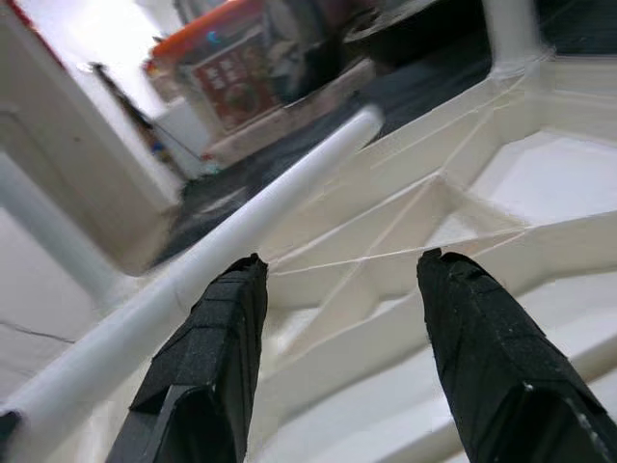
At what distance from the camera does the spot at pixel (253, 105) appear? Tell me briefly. Depth: 41.1 in.
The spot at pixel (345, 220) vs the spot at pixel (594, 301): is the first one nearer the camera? no
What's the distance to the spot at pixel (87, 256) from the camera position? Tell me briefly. Looks like 14.9 in.
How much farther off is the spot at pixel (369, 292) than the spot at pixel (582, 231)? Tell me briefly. Something like 1.9 in.
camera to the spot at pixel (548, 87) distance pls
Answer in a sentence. Its depth is about 13.5 in.
